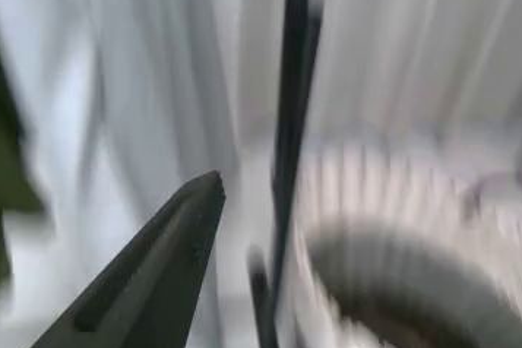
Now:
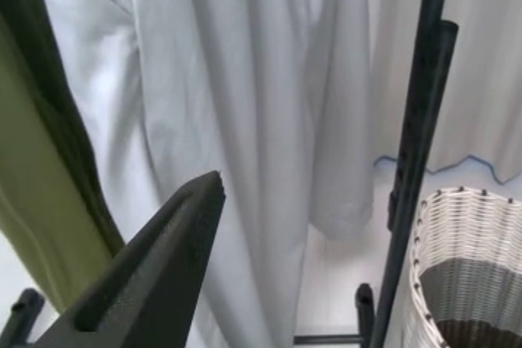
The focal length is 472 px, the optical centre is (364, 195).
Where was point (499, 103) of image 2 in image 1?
[381, 65]
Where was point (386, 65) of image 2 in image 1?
[266, 30]
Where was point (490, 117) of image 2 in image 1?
[374, 80]
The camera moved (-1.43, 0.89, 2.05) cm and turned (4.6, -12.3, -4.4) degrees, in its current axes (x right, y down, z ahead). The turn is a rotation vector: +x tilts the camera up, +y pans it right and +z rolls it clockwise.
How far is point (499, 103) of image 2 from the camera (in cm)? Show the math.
In image 1: (381, 65)
Lens distortion: small
With the camera's turn undone = (381, 65) rotated by (-4.6, 12.3, 4.4) degrees = (492, 107)
Disparity in x = 492 - 499 = -7 px, too small to triangulate
Depth by eye ≈ 129.0 cm
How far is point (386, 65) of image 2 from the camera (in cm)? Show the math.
In image 1: (266, 30)
Lens distortion: small
With the camera's turn undone = (266, 30) rotated by (-4.6, 12.3, 4.4) degrees = (381, 71)
Disparity in y = 71 - 65 = 6 px, too small to triangulate
Depth by eye ≈ 116.5 cm
